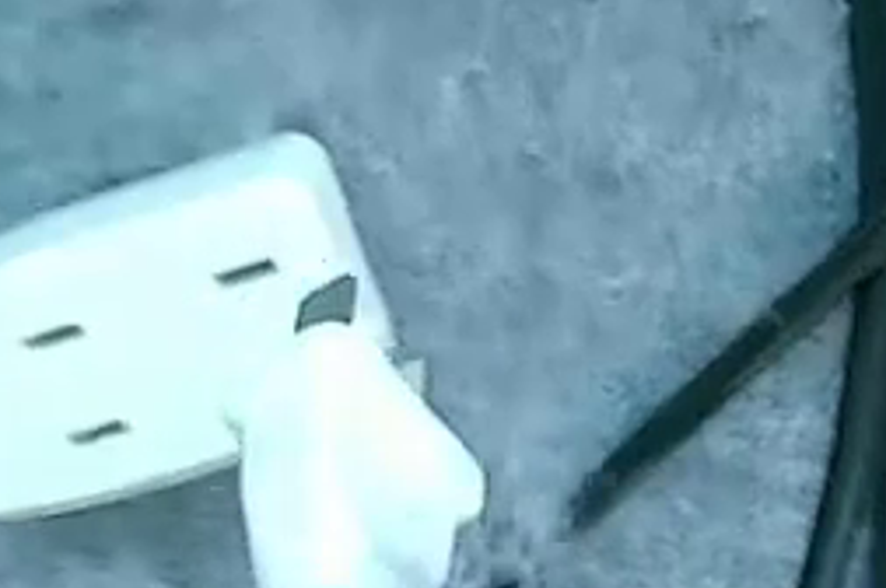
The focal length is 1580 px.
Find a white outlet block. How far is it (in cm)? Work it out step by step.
Position in the image: (71, 358)
Edges: (75, 203), (168, 482)
Size in the image = √((168 − 75)² + (482 − 203)²) = 294 px
True size ≈ 3.2 cm
Depth = focal length × true size / size in the image = 1580 × 3.2 / 294 = 17.2 cm
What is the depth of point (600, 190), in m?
0.179
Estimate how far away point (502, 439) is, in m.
0.192
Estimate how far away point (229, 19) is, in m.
0.171
